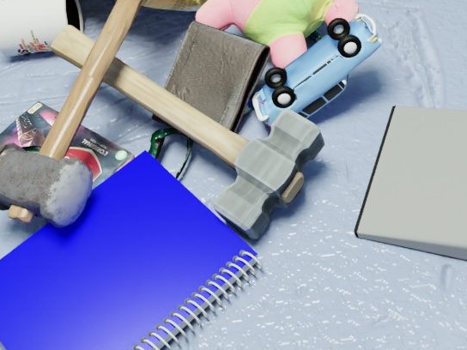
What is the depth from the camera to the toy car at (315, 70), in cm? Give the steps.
Opposite edges: (256, 116), (376, 27)
True span across the view ≈ 15.5 cm
Apparent span = √((376 - 256)² + (116 - 27)²) = 149 px
Focal length ≈ 790 px
Distance = focal length × true span / apparent span = 790 × 15.5 / 149 = 82.2 cm
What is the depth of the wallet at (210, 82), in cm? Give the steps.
Opposite edges: (243, 36), (209, 117)
True span across the view ≈ 9.4 cm
Apparent span = √((243 - 209)² + (117 - 36)²) = 88 px
Distance = focal length × true span / apparent span = 790 × 9.4 / 88 = 84.4 cm
